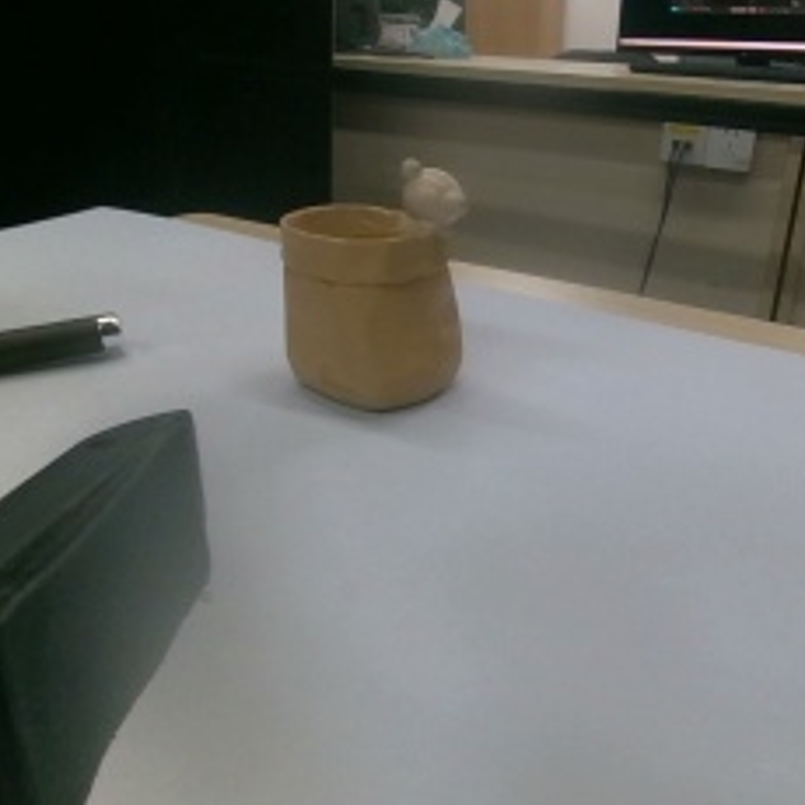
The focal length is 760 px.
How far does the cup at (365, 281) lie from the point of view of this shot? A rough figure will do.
0.32 m.
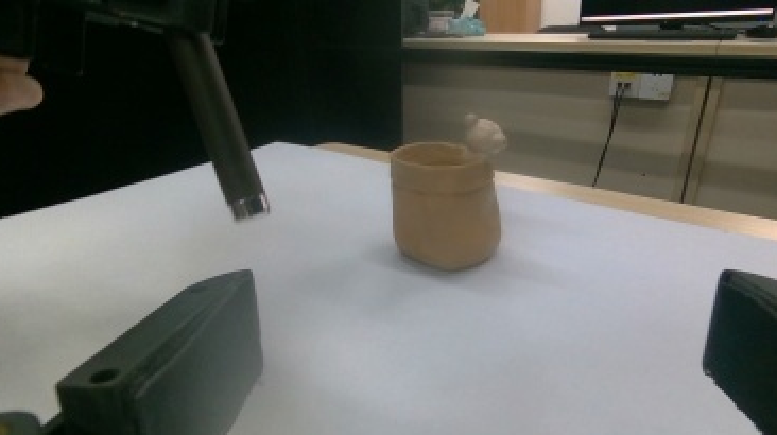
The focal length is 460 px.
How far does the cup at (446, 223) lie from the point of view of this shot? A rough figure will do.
0.32 m.
